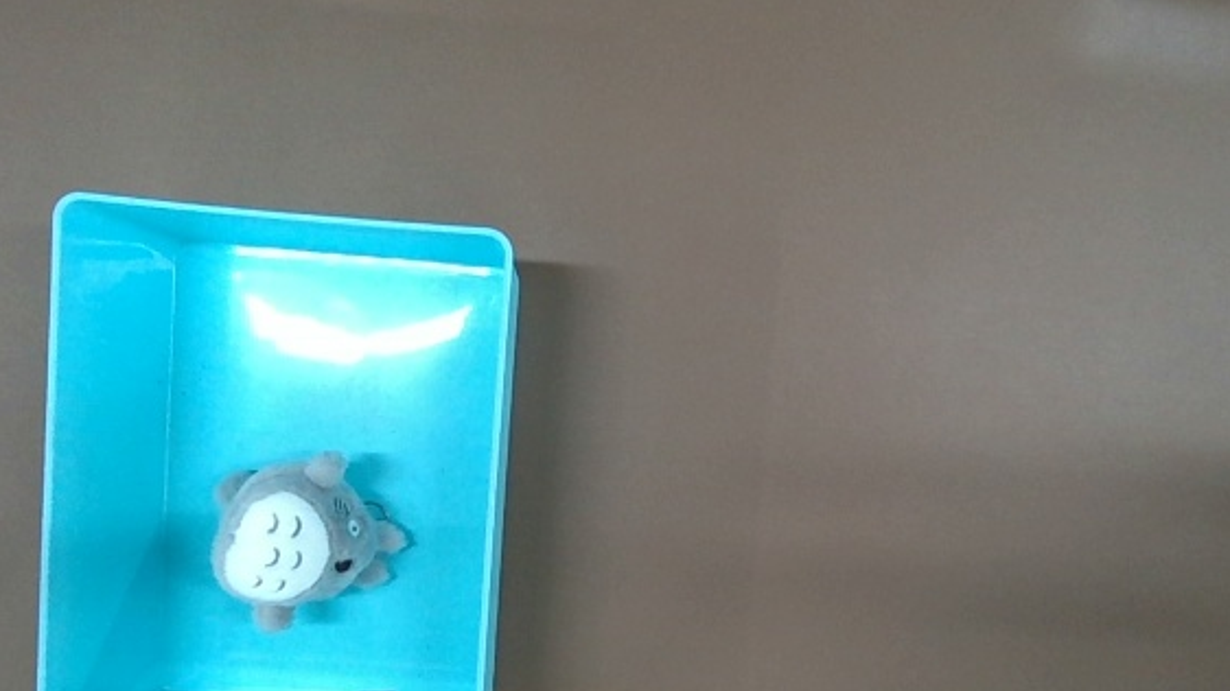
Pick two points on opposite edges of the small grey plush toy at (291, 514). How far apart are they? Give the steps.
True size ≈ 8.9 cm
Opposite edges: (269, 467), (330, 598)
Apparent size = √((330 - 269)² + (598 - 467)²) = 145 px
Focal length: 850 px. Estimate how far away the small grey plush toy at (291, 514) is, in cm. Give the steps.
Distance = focal length × true size / apparent size = 850 × 8.9 / 145 = 52.2 cm
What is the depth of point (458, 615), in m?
0.577
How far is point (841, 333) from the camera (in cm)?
58.6
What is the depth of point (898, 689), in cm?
60.5
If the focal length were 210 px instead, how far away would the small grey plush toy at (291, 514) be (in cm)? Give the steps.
Distance = focal length × true size / apparent size = 210 × 8.9 / 145 = 12.9 cm
